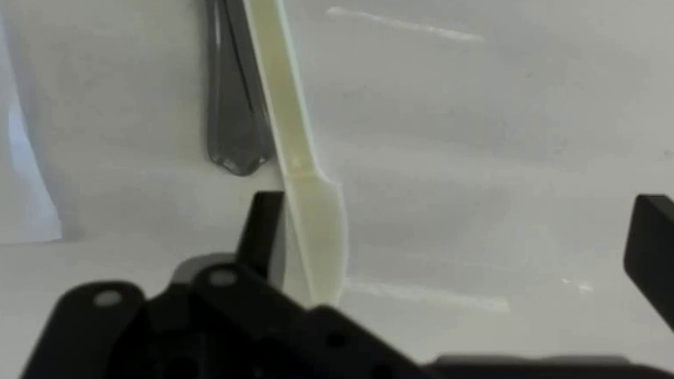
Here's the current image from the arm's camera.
If I'm looking through this camera, how far away is the knife at (285,112) (centimetres)? Round it. Number only. 19
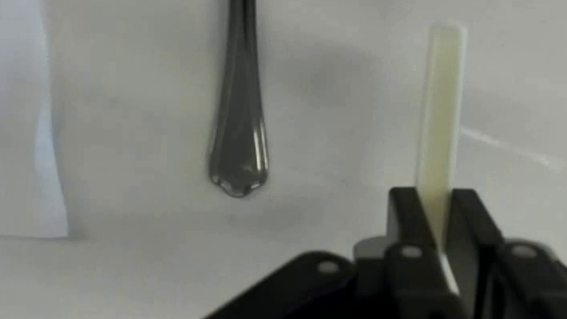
If I'm looking through this camera, how far away is the spoon at (238,144) (centimetres)? Round it. Number only. 20
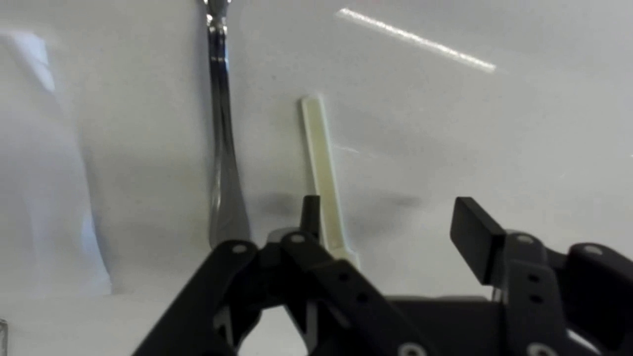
If I'm looking through this camera, how far away is the slim cream utensil at (321,157) (centimetres)? Round it. Number only. 17
